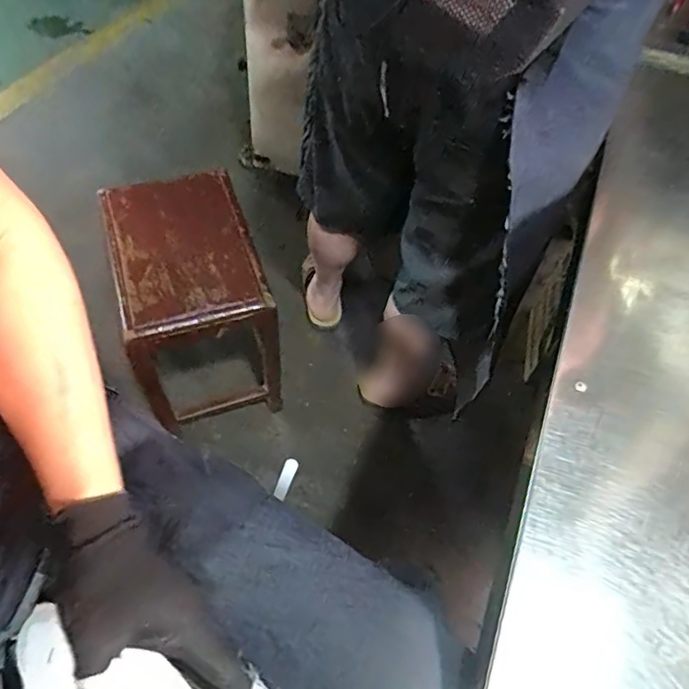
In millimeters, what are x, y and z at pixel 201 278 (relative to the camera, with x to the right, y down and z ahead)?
(-238, -110, 898)

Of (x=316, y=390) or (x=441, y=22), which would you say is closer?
(x=441, y=22)

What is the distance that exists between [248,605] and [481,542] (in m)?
0.89

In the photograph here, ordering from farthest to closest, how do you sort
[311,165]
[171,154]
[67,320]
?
1. [171,154]
2. [311,165]
3. [67,320]

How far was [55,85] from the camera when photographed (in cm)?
195.0

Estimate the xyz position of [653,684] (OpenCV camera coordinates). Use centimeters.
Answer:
(19.9, 21.9, 35.0)

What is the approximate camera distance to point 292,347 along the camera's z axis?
1.38 m

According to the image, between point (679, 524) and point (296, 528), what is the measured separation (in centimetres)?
29.3

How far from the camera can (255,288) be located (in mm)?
897

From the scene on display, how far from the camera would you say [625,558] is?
39.3cm

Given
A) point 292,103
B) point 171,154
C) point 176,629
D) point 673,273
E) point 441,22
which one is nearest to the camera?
point 176,629

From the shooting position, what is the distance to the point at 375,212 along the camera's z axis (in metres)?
0.85

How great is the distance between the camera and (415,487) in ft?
3.98

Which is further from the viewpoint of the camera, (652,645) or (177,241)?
(177,241)

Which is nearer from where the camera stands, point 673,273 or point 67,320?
point 67,320

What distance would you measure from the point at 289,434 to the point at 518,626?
90.1cm

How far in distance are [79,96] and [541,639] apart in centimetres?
218.4

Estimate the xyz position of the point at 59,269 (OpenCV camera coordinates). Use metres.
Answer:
(-0.203, -0.053, 0.385)

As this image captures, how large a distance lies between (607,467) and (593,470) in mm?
13

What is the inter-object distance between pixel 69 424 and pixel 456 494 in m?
0.99

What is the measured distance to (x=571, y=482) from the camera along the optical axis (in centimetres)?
42.3

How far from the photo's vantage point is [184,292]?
2.888ft

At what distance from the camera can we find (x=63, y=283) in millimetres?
385
